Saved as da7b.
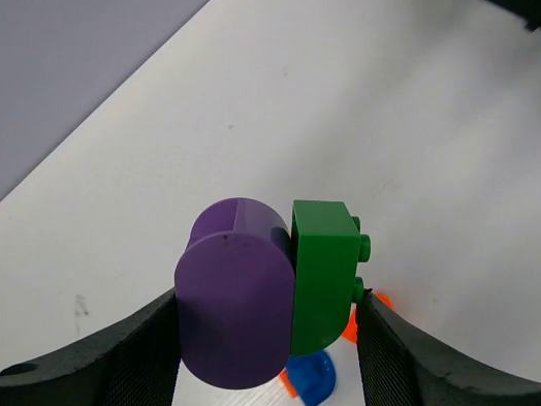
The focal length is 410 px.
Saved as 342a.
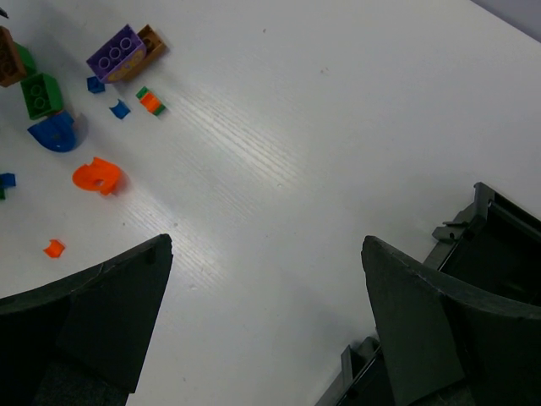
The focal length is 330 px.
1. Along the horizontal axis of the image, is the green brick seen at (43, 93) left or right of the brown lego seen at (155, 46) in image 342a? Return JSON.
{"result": "left"}
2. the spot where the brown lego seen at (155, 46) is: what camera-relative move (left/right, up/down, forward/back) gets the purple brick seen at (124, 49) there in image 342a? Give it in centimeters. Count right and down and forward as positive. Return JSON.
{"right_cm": 2.5, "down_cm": -1.4, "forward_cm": 2.1}
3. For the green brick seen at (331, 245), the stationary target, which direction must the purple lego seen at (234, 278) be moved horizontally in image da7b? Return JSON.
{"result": "right"}
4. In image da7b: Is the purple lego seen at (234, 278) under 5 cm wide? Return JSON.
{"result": true}
